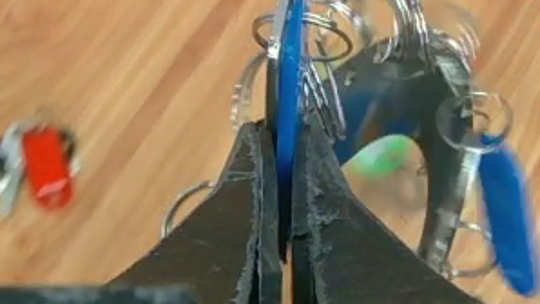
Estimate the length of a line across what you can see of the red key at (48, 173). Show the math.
Real size ~ 4.4 cm
Opposite edges: (41, 127), (54, 208)
Size in pixels = sqrt((54 - 41)**2 + (208 - 127)**2) = 82 px
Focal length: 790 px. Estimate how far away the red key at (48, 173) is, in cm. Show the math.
Depth = focal length * real size / size in pixels = 790 * 4.4 / 82 = 42.4 cm
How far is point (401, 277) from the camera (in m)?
0.082
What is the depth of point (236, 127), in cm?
43.5
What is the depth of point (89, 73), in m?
0.454
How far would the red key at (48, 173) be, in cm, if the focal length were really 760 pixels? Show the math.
Depth = focal length * real size / size in pixels = 760 * 4.4 / 82 = 40.8 cm
